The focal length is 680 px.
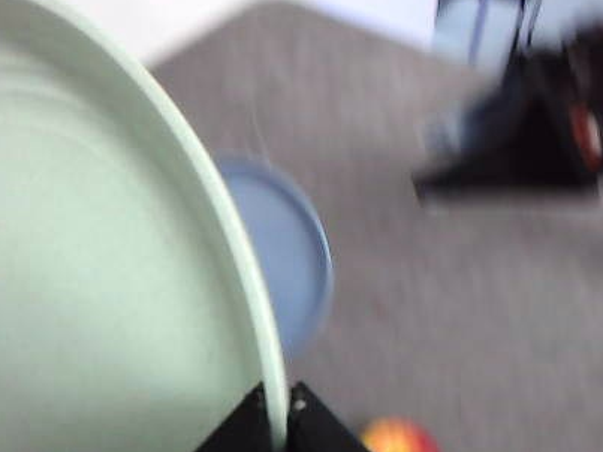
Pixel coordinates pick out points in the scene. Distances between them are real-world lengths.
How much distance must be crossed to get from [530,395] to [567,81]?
1.279ft

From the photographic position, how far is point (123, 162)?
0.515ft

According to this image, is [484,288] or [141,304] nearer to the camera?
[141,304]

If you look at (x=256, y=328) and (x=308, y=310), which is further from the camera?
(x=308, y=310)

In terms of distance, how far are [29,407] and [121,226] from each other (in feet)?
0.174

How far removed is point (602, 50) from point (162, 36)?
80.0cm

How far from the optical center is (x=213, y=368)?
148 mm

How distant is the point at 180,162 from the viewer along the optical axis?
0.470ft

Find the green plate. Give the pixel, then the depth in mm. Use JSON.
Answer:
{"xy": [2, 253], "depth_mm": 169}

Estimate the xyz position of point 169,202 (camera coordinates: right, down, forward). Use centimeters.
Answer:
(-3.0, -0.5, 15.2)

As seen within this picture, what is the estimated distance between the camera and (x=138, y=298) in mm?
155

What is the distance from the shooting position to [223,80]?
0.998 metres

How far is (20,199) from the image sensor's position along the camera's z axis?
16.7cm

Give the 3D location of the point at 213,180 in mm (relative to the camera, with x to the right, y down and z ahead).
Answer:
(-18, -9, 136)

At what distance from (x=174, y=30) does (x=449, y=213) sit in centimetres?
52.2

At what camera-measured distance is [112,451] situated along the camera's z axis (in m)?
0.157

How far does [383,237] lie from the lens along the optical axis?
2.565 ft

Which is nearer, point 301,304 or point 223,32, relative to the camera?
point 301,304
